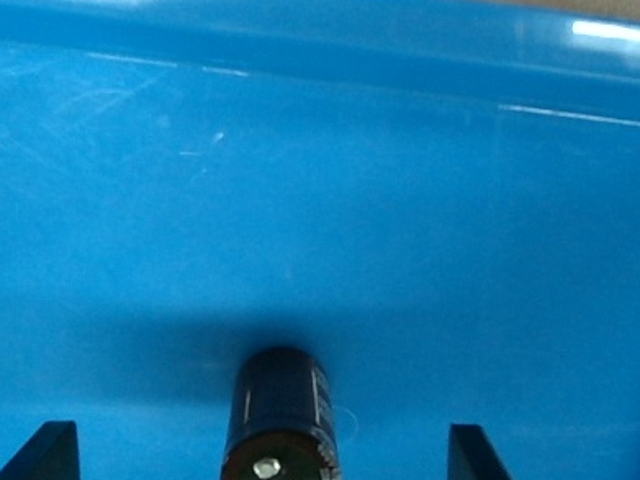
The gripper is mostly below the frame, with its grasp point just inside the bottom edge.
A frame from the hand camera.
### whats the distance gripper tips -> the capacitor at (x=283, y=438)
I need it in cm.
approx. 1.4 centimeters

